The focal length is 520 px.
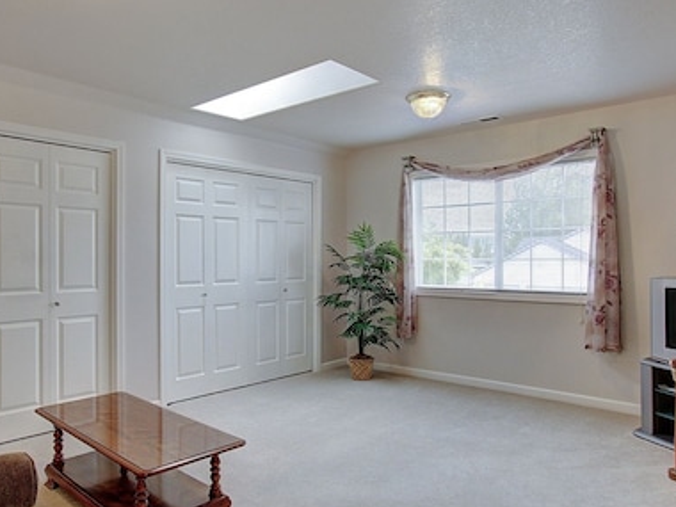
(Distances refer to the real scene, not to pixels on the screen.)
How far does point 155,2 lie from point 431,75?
5.83 ft

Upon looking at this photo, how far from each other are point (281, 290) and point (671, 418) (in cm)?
339

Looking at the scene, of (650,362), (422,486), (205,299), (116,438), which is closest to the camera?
(116,438)

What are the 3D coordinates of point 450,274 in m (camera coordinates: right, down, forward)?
(1.11, 0.22, 5.19)

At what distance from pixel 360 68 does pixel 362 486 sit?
2480mm

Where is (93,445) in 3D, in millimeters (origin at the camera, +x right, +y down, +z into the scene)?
(-1115, 873, 2288)

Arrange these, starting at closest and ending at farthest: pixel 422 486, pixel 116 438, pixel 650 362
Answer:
1. pixel 116 438
2. pixel 422 486
3. pixel 650 362

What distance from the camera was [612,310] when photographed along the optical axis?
4086 mm

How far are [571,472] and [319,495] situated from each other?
4.83 ft

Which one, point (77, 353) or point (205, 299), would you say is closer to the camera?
point (77, 353)

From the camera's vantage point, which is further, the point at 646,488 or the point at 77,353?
the point at 77,353

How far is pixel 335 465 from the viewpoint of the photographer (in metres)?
3.04

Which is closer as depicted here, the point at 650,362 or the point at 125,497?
the point at 125,497

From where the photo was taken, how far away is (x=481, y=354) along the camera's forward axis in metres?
4.90

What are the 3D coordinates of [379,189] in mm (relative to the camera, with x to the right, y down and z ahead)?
(442, -692, 5670)

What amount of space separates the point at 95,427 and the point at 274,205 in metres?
3.08

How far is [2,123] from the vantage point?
10.8 ft

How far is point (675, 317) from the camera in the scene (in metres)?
3.53

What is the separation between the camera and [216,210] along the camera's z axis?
184 inches

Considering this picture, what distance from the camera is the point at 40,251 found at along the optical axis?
3527mm

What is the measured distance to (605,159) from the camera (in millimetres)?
4157

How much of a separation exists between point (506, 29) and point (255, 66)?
1.49 metres

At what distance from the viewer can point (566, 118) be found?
4.42 m
